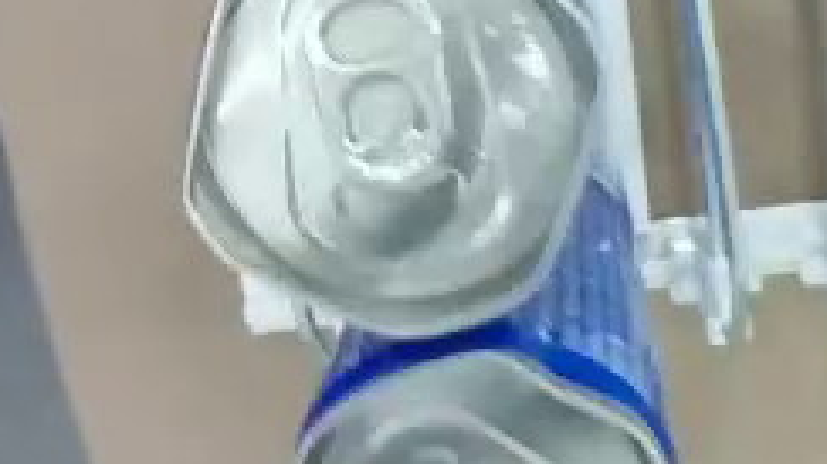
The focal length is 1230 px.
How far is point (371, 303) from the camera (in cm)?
14.7
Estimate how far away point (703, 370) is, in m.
0.31
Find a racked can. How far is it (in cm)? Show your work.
Location: (401, 62)
Edge pixels: (205, 66), (593, 130)
Size in pixels = √((593 - 205)² + (130 - 66)²) = 393 px
Physical size ≈ 4.7 cm
Depth = focal length · physical size / size in pixels = 1230 · 4.7 / 393 = 14.7 cm
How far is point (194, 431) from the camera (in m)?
0.31
